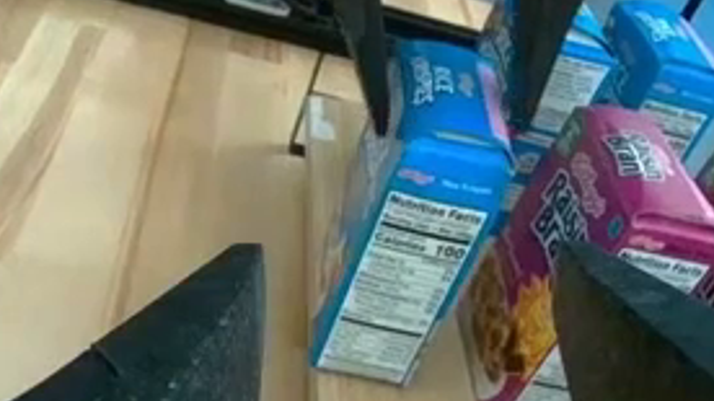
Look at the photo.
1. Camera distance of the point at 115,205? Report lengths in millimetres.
454 mm
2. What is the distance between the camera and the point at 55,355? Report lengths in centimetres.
37.1 cm
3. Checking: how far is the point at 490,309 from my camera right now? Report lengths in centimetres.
37.0 cm
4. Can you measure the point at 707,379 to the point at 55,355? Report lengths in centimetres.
34.4 cm
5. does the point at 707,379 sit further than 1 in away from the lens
yep
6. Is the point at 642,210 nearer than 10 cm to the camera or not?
nope
